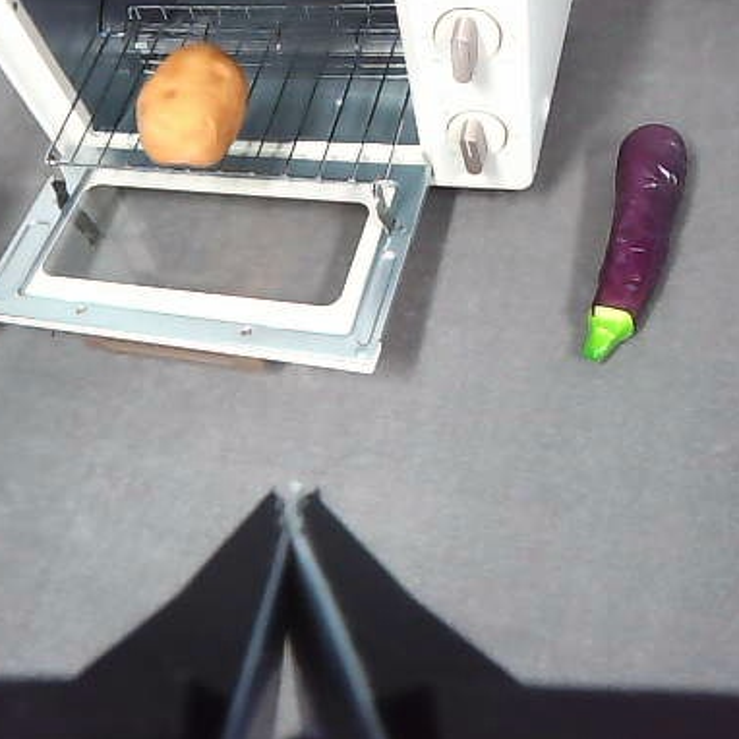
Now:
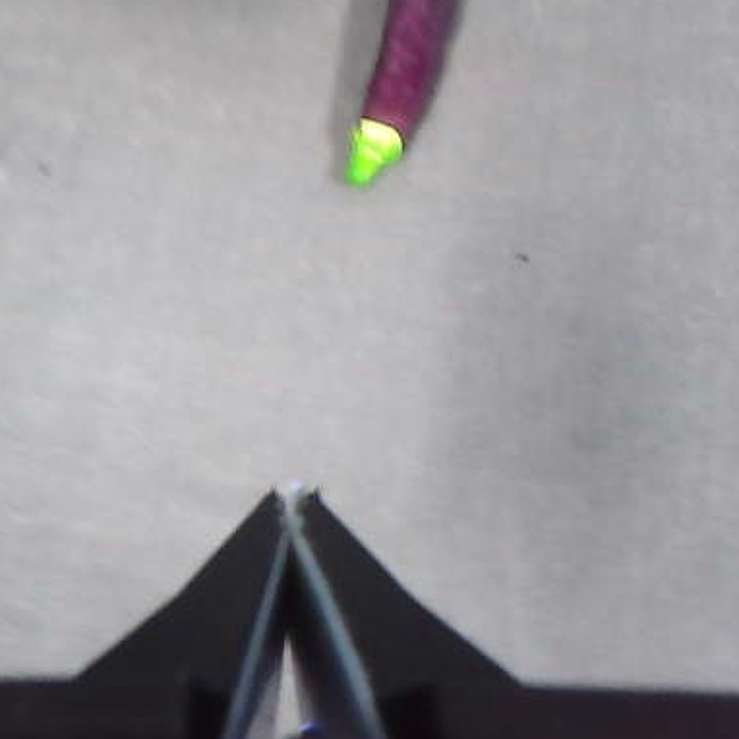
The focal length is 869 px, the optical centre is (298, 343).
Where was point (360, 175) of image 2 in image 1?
[596, 350]
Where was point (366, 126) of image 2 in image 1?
[598, 310]
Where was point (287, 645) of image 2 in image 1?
on the gripper
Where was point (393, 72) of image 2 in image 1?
[621, 262]
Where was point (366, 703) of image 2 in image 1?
on the gripper
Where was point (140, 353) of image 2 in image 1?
[412, 509]
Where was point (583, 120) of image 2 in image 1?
out of view
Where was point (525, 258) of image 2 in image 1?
out of view
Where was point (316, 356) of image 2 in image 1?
[565, 512]
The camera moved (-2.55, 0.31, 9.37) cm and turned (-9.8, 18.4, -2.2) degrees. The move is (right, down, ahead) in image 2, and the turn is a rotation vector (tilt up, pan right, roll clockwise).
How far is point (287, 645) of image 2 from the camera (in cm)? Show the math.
In image 1: it moves with the camera, so can't triangulate
Depth by eye ≈ 12.5 cm
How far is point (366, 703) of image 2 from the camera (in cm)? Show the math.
In image 1: it moves with the camera, so can't triangulate
Depth by eye ≈ 7.7 cm
